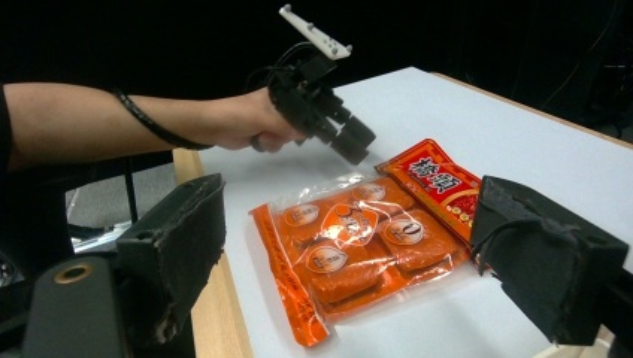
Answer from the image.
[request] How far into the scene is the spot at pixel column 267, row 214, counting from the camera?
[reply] Maybe 14 in.
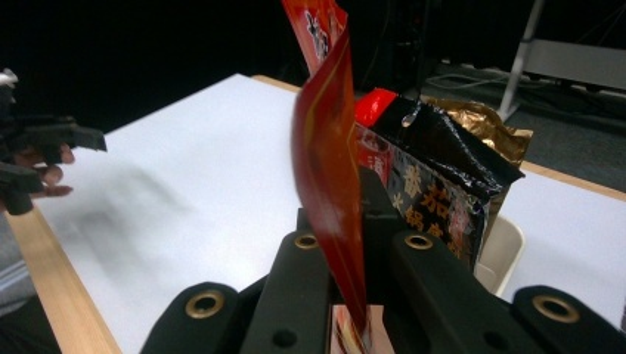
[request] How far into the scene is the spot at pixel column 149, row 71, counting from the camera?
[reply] Maybe 51 in.
